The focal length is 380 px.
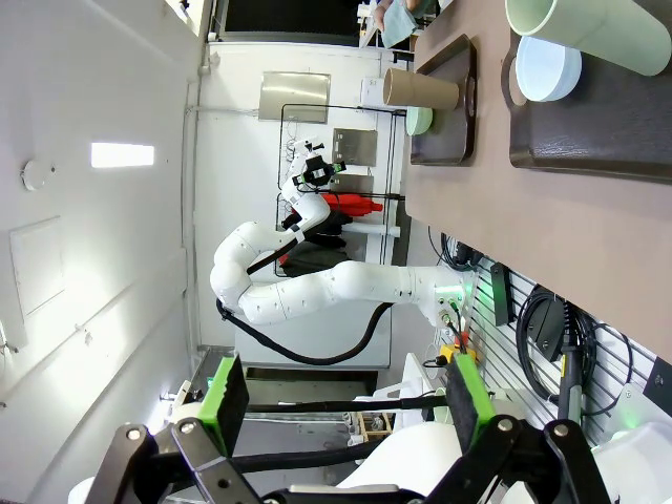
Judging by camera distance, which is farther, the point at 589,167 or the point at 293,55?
the point at 293,55

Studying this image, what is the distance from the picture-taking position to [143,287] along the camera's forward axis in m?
3.010

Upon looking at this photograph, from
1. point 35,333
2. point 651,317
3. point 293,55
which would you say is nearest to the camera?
point 651,317

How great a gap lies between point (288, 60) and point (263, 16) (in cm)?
67.1

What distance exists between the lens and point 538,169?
1.527 ft

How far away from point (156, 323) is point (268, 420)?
140.4 cm

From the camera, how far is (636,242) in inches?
12.17

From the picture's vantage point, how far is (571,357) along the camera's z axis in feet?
1.732

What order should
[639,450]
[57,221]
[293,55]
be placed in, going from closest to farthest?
[639,450]
[57,221]
[293,55]

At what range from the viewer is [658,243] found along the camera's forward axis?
0.908 ft

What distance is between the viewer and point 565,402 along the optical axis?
522mm

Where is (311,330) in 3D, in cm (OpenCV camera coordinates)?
(-35.9, 83.9, 452.4)

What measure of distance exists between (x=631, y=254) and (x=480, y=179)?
40.3 cm

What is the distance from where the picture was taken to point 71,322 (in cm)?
195.1

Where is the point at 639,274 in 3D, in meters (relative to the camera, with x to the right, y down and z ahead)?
(0.304, 0.014, 0.303)

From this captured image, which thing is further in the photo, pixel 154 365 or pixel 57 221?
pixel 154 365

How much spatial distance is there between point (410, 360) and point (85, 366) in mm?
2105

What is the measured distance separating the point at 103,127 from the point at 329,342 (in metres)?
3.425

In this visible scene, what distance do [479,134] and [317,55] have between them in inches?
156.53

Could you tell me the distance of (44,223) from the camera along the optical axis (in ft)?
5.506

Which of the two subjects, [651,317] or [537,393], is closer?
[651,317]

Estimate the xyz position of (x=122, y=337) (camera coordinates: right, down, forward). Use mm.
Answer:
(-1725, 607, 2620)

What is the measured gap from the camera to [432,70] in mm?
928
